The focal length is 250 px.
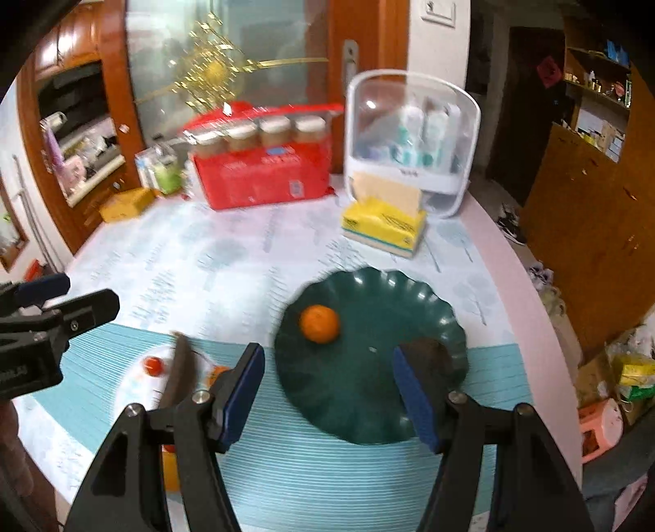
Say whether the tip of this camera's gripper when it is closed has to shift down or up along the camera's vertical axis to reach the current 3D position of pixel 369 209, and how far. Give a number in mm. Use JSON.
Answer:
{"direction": "up", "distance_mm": 157}

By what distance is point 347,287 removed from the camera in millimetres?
348

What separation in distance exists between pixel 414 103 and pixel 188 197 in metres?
0.608

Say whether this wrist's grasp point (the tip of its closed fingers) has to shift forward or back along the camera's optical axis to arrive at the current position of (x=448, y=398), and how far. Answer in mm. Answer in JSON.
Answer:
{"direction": "back", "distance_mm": 58}

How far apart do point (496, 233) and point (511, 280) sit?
15.1 cm

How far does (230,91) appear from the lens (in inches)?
18.76

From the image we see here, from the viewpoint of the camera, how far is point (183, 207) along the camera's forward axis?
0.546 m

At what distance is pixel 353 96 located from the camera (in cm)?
34.8

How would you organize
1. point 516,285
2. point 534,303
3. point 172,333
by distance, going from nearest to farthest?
point 172,333, point 534,303, point 516,285

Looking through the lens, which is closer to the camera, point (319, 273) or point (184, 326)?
point (184, 326)

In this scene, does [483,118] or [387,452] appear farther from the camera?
[483,118]

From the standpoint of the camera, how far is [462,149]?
1.246 feet

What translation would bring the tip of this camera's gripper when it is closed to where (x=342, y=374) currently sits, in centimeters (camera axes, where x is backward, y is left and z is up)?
(-14.4, -1.5, -7.0)

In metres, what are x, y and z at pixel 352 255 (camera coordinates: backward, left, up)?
(-0.415, -0.040, 0.044)

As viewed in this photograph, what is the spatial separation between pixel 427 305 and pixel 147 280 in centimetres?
47.7

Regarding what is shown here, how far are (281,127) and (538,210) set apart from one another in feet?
6.611

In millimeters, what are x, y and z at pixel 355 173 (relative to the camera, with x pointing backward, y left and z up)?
(-428, -50, 199)

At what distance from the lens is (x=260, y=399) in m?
0.257

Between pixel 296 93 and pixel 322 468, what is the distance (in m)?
0.764

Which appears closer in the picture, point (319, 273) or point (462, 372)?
point (462, 372)

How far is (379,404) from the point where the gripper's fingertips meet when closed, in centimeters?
16.3

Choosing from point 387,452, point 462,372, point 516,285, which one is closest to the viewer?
point 387,452

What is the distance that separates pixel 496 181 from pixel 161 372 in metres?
3.344

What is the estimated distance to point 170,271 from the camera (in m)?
0.395

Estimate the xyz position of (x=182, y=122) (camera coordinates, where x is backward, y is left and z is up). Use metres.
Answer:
(-0.536, 0.432, 0.469)

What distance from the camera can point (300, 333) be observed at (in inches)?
11.90

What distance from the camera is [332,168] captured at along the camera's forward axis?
61.6cm
